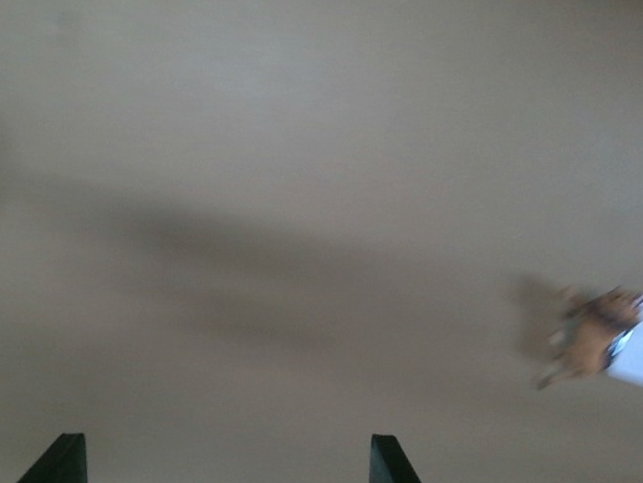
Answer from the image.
How far forward until the jaws are level with the lion statue at 592,334 in millimeters? -> 292 mm
Where does the lion statue at 592,334 sit, left or right, with respect to the gripper? -> right
